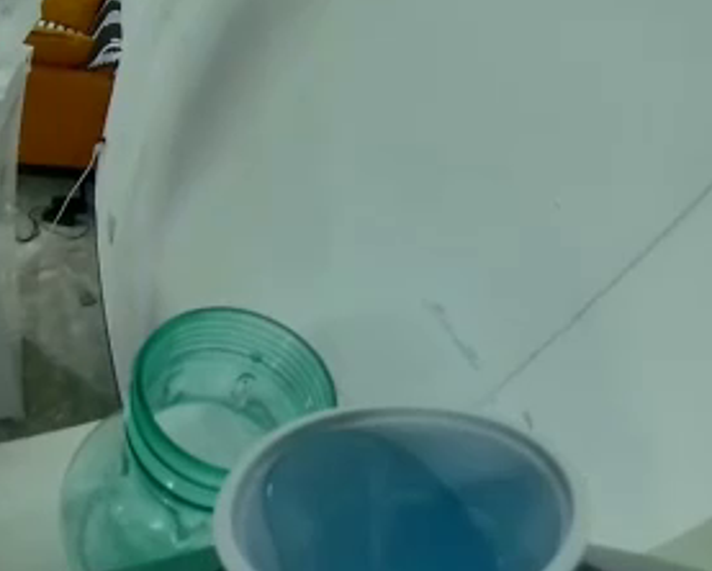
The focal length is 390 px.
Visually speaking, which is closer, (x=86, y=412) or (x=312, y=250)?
(x=312, y=250)

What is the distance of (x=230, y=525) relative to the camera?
2.46 inches

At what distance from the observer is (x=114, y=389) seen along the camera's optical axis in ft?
3.459

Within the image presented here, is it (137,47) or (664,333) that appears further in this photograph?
(137,47)

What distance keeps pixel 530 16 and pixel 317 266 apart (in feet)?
0.641

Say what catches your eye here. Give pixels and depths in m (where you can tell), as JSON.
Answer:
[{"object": "bottle", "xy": [191, 423]}, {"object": "cup", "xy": [399, 538], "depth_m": 0.092}]

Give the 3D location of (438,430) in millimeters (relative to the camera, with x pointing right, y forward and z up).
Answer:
(20, 88, -35)

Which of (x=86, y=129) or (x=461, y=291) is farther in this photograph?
(x=86, y=129)

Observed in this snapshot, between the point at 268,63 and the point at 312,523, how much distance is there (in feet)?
1.270

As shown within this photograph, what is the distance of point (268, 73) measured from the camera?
0.351m

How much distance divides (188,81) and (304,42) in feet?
1.078

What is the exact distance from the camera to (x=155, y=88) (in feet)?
2.350

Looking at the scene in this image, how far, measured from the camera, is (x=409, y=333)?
0.207 metres

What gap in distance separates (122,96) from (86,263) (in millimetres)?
579

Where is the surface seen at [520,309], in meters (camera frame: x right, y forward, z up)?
(0.071, 0.159, -0.009)

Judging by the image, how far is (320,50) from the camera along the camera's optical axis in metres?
0.290

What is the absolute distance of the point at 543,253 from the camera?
0.500ft

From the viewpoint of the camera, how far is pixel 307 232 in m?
0.287
